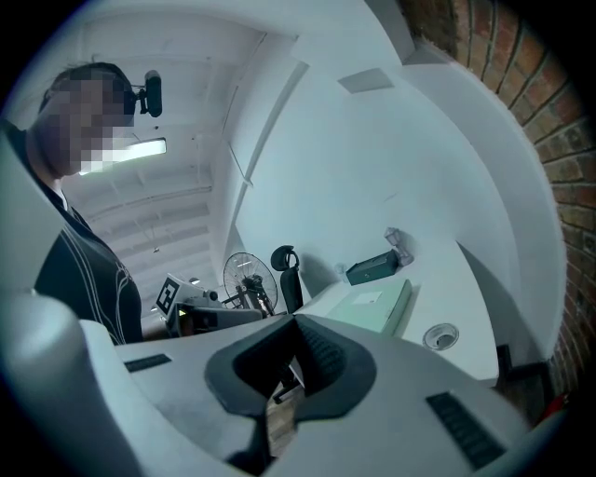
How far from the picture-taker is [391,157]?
20.04 inches

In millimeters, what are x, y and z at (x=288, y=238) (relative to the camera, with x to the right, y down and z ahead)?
(-85, -25, 1247)

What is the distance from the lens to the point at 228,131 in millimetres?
1539

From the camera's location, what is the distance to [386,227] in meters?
0.624

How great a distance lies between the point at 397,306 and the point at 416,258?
0.393 meters

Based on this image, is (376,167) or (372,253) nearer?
(376,167)

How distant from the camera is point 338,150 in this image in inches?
27.07

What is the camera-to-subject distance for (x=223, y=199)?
2.269 m

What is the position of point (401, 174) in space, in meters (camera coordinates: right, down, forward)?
(0.459, -0.296, 0.501)

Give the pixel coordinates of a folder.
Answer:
[372, 306]

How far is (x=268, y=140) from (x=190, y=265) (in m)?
5.120

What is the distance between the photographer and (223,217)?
8.117 ft

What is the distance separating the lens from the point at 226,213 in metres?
2.265

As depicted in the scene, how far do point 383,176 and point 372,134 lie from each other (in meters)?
0.214

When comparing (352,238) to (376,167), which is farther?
(352,238)

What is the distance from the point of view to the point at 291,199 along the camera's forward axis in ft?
3.529

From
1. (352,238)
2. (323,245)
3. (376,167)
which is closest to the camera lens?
(376,167)

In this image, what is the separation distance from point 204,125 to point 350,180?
7.636ft
